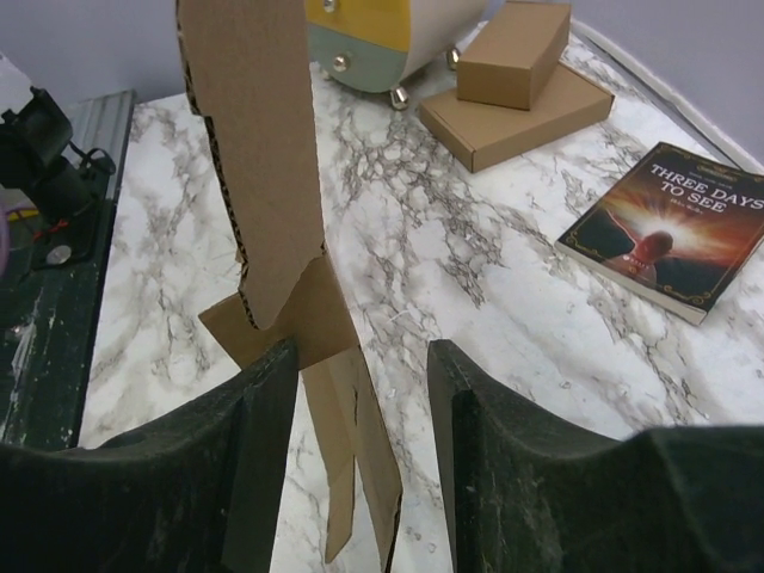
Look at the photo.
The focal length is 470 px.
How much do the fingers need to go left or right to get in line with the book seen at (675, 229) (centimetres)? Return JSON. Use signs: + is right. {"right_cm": 29.6}
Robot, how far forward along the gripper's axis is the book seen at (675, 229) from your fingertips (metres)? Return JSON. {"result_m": 0.250}
